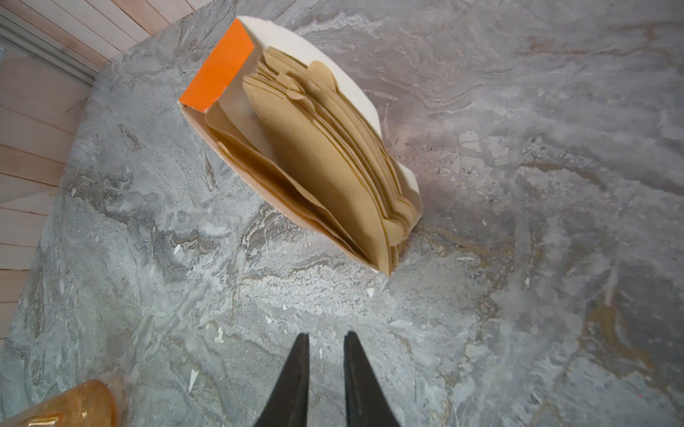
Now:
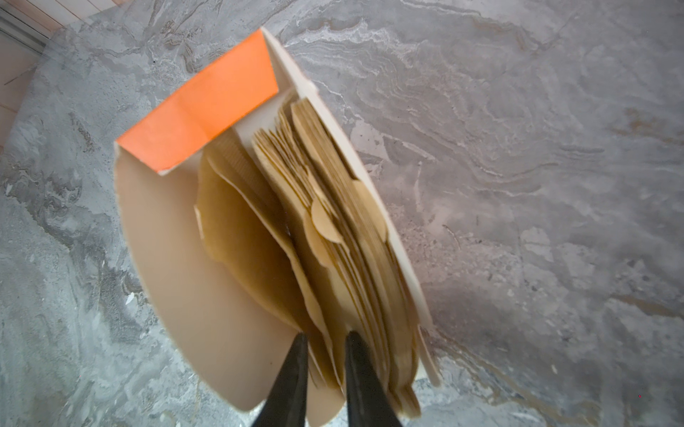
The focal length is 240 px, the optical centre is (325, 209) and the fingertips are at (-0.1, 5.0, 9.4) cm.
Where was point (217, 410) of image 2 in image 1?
[248, 310]
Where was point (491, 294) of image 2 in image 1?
[440, 182]
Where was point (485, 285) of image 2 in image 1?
[435, 178]
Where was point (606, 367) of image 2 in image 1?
[518, 212]
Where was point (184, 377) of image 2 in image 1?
[222, 294]
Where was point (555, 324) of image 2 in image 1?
[484, 192]
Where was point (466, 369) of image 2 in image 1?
[425, 237]
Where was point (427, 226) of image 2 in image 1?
[394, 147]
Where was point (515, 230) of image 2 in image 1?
[455, 135]
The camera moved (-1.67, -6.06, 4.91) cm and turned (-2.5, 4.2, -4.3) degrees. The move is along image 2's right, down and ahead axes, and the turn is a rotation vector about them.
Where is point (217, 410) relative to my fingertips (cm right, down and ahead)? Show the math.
Match in image 1: (248, 310)
Lens distortion: small
Without the rotation = (248, 310) rotated by (2.5, -4.2, 4.3) degrees = (222, 294)
Shift in y = 294 - 410 = -116 px
Pixels from centre = 294 - 209 = 85 px
Depth = (focal length · move down - pixels from centre · move ahead) / shift = (240 · (-6.06) - 85 · 4.91) / (-116) = (-1454.4 - 417.35) / (-116) = -1871.75 / (-116) = 16.1 cm
Right of the camera ≈ -7.2 cm
Down from the camera ≈ 12.7 cm
Offset = (right, down, depth) - fingertips = (-7.2, 12.7, 16.1) - (-0.1, 5.0, 9.4) = (-7.1, 7.7, 6.7) cm
Is that point where the fingertips would close? no
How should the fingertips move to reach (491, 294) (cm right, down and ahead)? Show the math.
Match in image 1: (440, 182)
Lens distortion: small
Without the rotation = (440, 182) rotated by (2.5, -4.2, 4.3) degrees = (422, 180)
Shift in y = 180 - 294 = -114 px
Pixels from centre = 180 - 209 = -29 px
Depth = (focal length · move down - pixels from centre · move ahead) / shift = (240 · (-6.06) - (-29) · 4.91) / (-114) = (-1454.4 - (-142.39)) / (-114) = -1312.01 / (-114) = 11.5 cm
Right of the camera ≈ 8.0 cm
Down from the camera ≈ 3.8 cm
Offset = (right, down, depth) - fingertips = (8.0, 3.8, 11.5) - (-0.1, 5.0, 9.4) = (8.1, -1.2, 2.1) cm
Is that point where the fingertips would close? no
